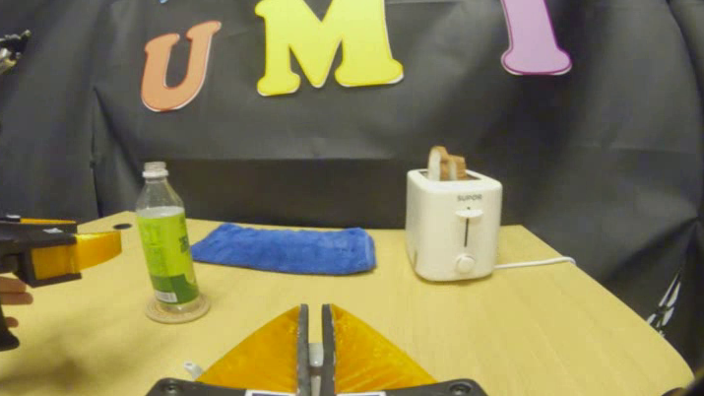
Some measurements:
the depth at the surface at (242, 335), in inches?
12.3 inches

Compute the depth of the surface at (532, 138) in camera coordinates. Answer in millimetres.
563 millimetres

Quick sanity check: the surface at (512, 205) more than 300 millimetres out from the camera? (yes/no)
yes

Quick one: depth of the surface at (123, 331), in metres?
0.268 metres

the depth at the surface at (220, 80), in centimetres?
71.9 centimetres

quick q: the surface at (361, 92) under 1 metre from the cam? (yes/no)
yes

